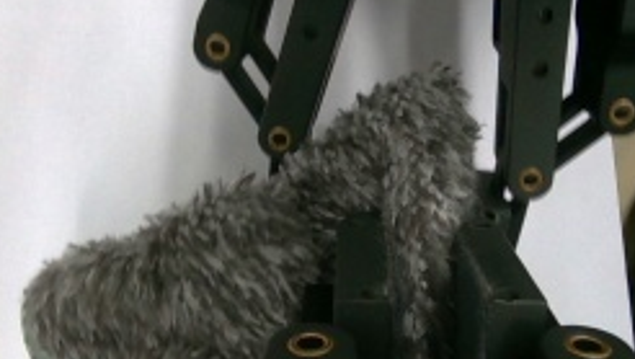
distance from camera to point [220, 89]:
19.9 centimeters
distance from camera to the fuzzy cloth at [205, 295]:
9.5 centimeters
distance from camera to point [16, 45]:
20.5 centimeters
